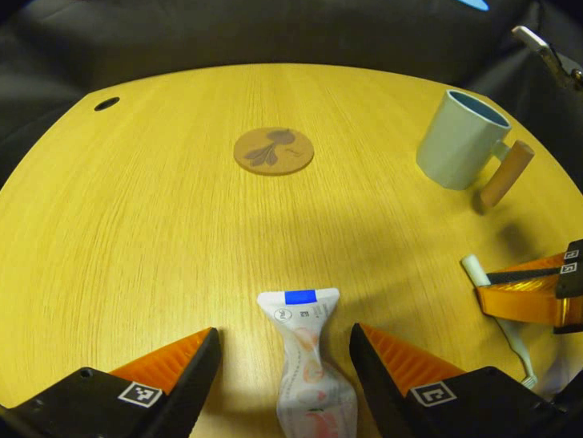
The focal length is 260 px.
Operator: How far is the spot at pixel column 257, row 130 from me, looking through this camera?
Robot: 11.5 inches or so.
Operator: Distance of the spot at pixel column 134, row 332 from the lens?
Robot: Its depth is about 5.5 inches.
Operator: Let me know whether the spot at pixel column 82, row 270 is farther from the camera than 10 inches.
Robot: No
